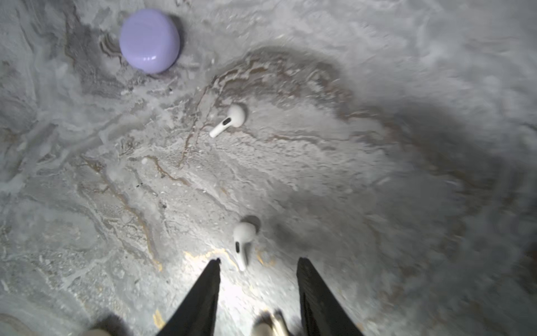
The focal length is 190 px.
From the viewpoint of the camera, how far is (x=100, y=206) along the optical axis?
0.160 meters

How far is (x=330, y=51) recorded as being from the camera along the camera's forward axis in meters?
0.155

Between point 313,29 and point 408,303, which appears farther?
point 313,29

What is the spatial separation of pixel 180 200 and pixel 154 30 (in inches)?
5.20

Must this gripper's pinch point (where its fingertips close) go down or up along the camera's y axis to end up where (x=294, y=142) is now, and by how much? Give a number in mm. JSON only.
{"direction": "up", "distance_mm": 66}

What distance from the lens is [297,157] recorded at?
148 mm

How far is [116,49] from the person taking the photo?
0.177m

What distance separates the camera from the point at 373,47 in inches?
5.97

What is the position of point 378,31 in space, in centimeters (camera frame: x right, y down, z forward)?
(9.8, -10.0, 15.3)

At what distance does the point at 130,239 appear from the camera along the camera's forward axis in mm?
154

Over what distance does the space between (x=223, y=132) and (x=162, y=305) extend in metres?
0.136

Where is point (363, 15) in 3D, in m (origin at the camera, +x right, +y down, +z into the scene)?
(0.087, -0.115, 0.156)

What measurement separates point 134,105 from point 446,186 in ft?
0.841

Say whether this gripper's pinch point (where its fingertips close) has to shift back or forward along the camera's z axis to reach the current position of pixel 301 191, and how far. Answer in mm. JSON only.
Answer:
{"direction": "forward", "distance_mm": 50}

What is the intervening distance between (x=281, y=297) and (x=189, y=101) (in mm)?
163

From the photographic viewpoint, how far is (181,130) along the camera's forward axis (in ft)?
0.526

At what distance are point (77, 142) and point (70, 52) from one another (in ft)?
0.282

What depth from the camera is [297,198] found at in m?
0.144

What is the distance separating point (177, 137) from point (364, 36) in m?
0.174

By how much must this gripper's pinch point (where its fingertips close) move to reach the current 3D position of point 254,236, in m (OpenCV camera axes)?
(-0.002, 0.002, 0.048)

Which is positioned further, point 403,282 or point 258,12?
point 258,12

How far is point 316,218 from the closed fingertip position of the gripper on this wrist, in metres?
0.065

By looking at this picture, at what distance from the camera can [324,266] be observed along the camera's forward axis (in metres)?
0.137

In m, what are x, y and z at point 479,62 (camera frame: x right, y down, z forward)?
(0.167, -0.071, 0.142)
